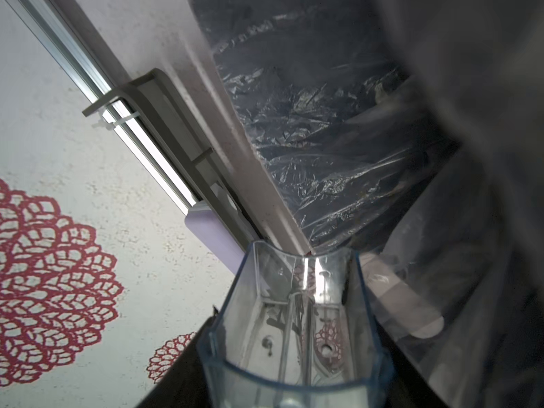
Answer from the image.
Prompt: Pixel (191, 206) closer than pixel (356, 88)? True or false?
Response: False.

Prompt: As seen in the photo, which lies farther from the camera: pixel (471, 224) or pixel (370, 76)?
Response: Pixel (370, 76).

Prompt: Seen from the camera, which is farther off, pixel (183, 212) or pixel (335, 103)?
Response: Pixel (183, 212).

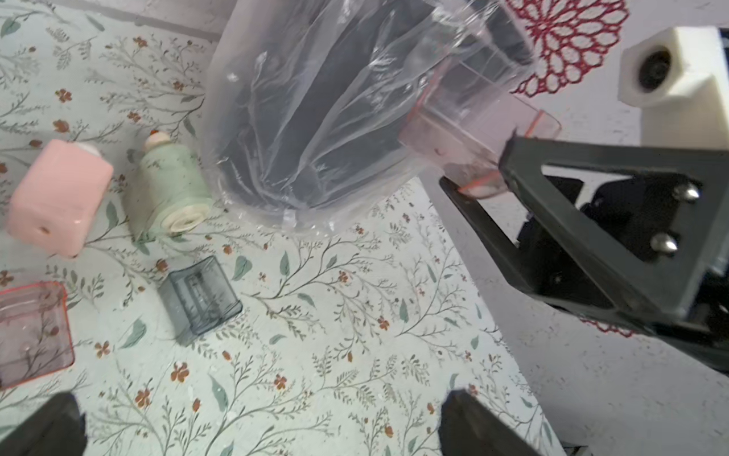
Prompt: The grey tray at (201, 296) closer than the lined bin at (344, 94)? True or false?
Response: False.

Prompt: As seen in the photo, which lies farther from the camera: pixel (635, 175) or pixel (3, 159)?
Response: Pixel (3, 159).

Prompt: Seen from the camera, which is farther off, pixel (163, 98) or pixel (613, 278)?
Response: Pixel (163, 98).

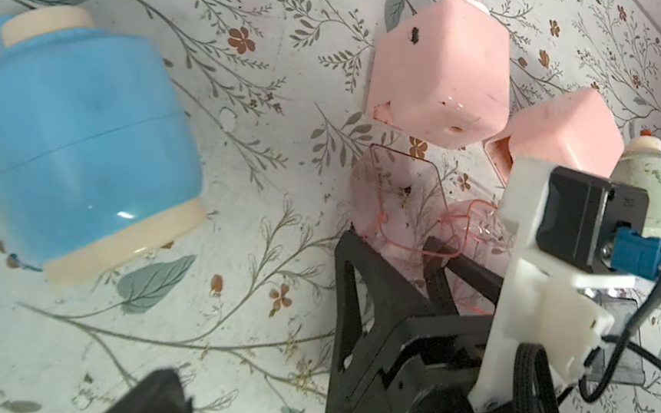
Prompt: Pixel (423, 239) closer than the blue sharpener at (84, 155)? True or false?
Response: False.

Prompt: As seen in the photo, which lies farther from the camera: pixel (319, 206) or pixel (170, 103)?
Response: Pixel (319, 206).

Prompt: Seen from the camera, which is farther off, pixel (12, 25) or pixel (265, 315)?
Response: Pixel (265, 315).

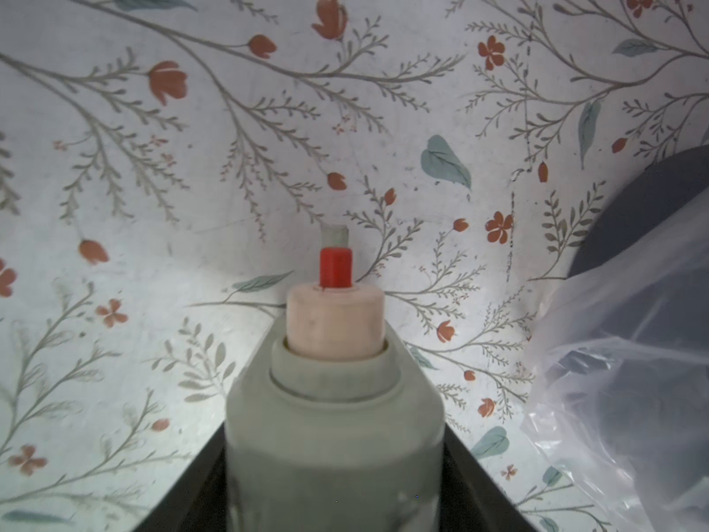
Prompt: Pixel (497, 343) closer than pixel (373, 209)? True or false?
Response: False.

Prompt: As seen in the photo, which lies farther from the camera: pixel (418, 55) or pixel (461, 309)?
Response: Pixel (461, 309).

